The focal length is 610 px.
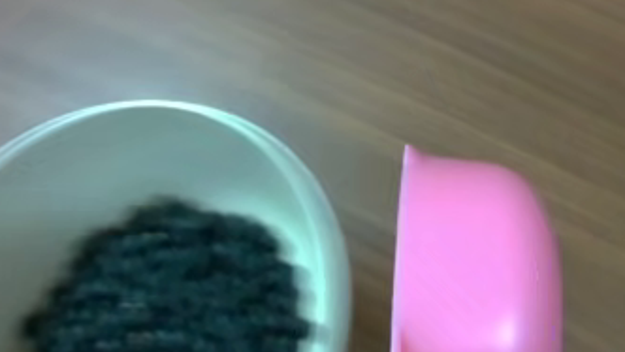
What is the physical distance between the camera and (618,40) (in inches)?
13.59

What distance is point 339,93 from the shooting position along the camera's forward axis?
14.50 inches

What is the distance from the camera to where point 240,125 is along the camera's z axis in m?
0.252

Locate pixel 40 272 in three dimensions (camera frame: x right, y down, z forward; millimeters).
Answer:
(-122, 44, 295)

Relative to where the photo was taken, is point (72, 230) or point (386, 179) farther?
point (386, 179)

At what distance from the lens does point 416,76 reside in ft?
1.190

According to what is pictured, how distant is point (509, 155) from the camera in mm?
331

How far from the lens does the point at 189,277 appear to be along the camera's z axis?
0.919 ft

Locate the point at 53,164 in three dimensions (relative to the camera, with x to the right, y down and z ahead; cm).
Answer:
(-10.7, -0.4, 27.5)

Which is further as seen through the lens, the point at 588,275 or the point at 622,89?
the point at 622,89

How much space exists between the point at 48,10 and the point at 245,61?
0.477ft

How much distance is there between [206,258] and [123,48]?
190mm

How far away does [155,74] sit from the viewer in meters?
0.400

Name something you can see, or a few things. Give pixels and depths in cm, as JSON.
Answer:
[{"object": "pink scoop", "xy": [475, 326], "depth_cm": 11.4}]

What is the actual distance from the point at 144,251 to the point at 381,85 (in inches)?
6.47

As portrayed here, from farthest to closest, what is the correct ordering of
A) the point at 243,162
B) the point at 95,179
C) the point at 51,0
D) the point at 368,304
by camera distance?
the point at 51,0 → the point at 368,304 → the point at 95,179 → the point at 243,162

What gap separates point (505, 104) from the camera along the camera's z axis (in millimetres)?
344

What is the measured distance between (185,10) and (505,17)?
8.05 inches
